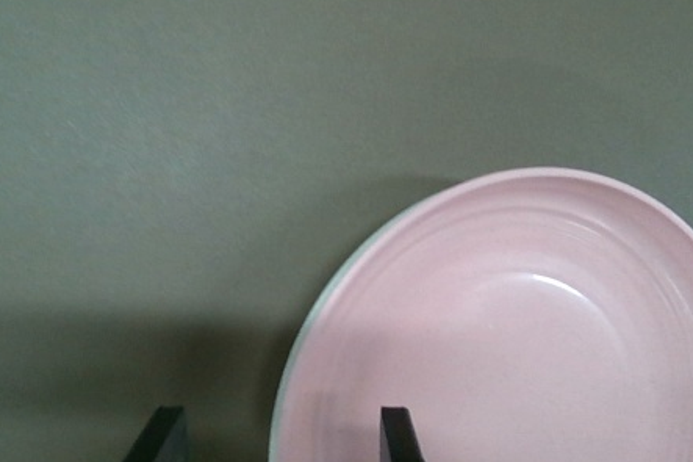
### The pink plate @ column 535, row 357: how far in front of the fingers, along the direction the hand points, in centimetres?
8 cm

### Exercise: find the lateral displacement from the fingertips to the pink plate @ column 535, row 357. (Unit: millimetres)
right by 97 mm

